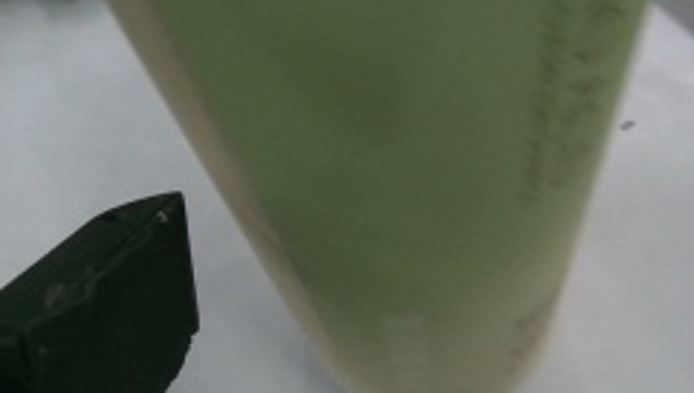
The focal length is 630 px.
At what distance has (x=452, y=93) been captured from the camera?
70mm

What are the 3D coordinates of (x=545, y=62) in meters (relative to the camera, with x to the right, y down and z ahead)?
(0.022, -0.015, 0.068)

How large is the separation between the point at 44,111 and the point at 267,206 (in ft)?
0.71

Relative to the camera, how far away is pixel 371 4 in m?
0.06

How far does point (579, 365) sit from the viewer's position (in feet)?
0.59

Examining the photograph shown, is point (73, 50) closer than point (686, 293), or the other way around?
point (686, 293)

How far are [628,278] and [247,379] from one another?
12.4 cm

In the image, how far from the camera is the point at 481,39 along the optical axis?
64 mm

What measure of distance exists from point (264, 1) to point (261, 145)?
0.079 feet

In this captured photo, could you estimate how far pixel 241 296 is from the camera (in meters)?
0.21

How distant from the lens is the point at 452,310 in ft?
0.37

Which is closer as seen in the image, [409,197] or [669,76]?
[409,197]

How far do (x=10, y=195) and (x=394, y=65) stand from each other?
230mm

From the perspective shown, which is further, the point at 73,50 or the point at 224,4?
the point at 73,50

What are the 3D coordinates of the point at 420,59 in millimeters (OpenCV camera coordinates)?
(8, -15, 66)

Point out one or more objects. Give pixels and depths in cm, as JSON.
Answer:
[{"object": "green bottle", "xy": [388, 108], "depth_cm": 7.1}]

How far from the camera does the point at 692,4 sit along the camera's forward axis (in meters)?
0.25

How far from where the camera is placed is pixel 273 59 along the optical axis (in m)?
0.07
